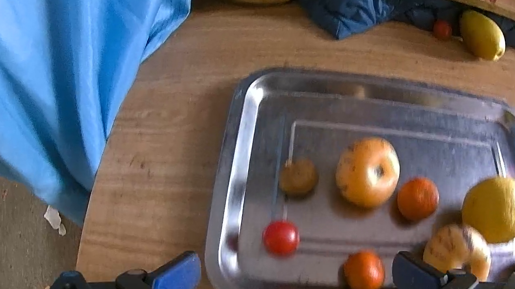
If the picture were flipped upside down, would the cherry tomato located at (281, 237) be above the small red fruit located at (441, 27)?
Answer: Yes.
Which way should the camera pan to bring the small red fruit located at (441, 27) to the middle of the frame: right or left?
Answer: Right.
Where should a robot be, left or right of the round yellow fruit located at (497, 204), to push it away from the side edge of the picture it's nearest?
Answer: Right.
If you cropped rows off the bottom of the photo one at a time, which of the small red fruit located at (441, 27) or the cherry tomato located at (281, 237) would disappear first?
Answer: The cherry tomato.
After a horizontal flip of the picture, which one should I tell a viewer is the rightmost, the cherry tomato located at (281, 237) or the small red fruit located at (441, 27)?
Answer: The cherry tomato.
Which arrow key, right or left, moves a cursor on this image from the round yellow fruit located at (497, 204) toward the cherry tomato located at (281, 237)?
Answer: Left.
